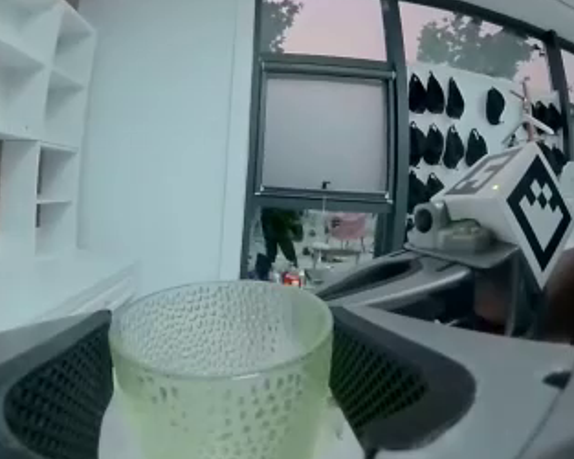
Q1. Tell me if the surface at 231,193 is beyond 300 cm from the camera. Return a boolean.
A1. False

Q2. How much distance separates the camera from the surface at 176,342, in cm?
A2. 10.4 cm.

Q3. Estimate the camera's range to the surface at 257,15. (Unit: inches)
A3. 54.4 in.

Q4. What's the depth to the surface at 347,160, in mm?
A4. 1691 mm.

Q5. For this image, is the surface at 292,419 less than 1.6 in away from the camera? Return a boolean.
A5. False

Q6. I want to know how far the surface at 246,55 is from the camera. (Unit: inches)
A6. 48.3 in.

